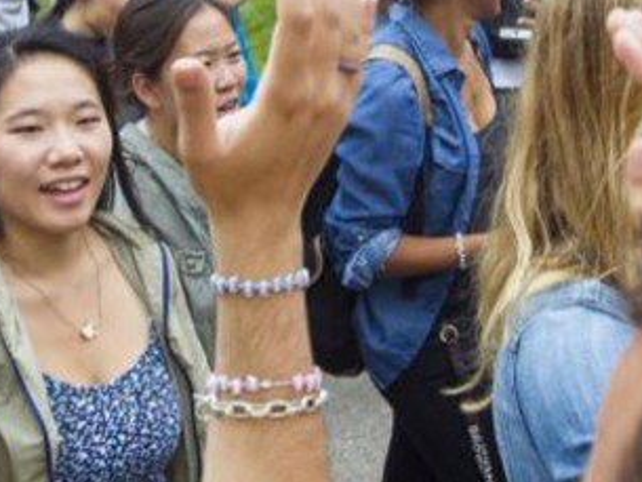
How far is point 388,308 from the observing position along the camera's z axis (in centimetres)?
359

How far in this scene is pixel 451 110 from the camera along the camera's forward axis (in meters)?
3.56

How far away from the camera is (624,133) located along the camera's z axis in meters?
2.37

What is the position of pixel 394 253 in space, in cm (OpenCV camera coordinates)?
(16, 3, 349)

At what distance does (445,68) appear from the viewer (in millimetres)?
3577

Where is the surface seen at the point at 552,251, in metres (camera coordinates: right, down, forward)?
(0.34, 0.01, 2.34)

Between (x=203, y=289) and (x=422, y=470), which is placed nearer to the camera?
(x=203, y=289)

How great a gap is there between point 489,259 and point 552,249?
219 mm

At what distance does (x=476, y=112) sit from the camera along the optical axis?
372 cm

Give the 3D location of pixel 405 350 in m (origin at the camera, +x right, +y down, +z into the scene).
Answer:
(0.19, 0.25, 3.59)

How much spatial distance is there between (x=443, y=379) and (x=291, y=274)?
1936 mm

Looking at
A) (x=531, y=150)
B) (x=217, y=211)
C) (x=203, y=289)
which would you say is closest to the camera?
(x=217, y=211)

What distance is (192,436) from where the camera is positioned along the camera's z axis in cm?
287

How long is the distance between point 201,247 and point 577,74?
1171 millimetres

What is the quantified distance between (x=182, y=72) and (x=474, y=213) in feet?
7.18

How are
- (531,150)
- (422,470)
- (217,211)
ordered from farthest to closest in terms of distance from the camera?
(422,470) → (531,150) → (217,211)

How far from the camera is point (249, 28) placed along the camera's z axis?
10093 mm

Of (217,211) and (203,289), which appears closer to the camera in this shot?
(217,211)

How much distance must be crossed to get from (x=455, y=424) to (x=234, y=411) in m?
1.91

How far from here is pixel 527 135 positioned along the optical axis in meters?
2.51

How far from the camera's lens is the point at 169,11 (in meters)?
3.94

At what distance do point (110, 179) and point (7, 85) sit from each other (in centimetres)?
51
